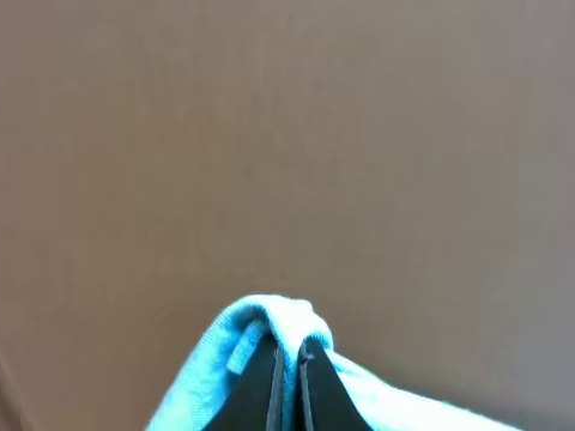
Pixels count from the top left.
Q1. Measure how far the cardboard wall at pixel (289,143) and pixel (386,76) are from each other. No need to be exact.
A1. Roughly 8 cm in a straight line.

Q2. Please compare pixel (82,105) and pixel (386,76) and say which is nearer to the camera.
A2. It looks like pixel (386,76) is nearer.

Q3. Depth reading at pixel (573,159)? No need to be exact.
A3. Close to 24 cm.

Q4. How far are pixel (361,85) and pixel (82,105) from each other? No need to be exact.
A4. About 20 cm apart.

Q5. For this image, determine the depth of pixel (119,43). No need to be exact.
A5. 25 cm.

Q6. what is distance between pixel (235,180) and pixel (573,159)
No need to be exact.
A6. I get 22 cm.

Q7. The cardboard wall at pixel (289,143) is how far from the camera? No need to be exact.
A7. Estimated at 27 cm.

